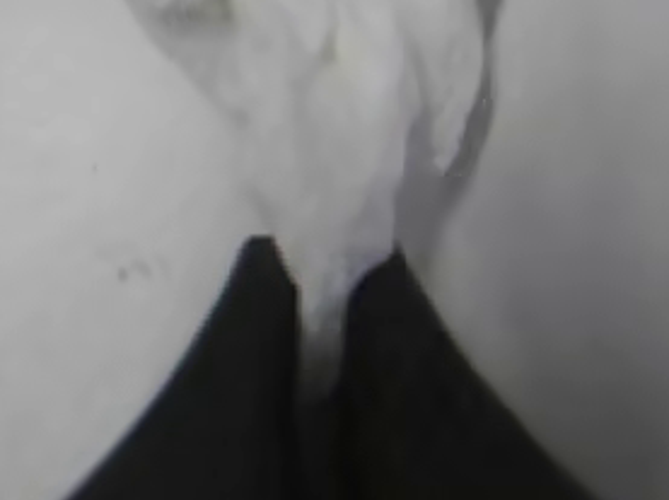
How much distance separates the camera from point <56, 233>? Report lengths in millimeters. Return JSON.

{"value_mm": 138}

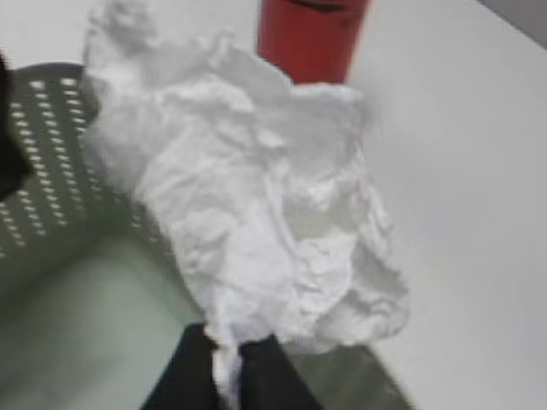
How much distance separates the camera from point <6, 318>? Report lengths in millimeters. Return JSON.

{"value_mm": 335}

